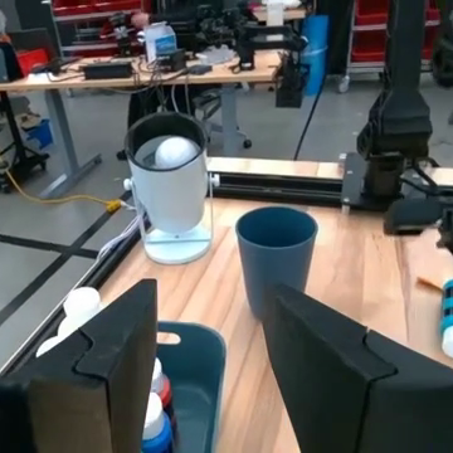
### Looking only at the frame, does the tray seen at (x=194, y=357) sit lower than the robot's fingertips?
Yes.

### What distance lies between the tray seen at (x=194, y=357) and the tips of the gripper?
301 millimeters away.

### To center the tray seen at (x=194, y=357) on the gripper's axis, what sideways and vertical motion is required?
Go 8 millimeters to the right and 194 millimeters down.

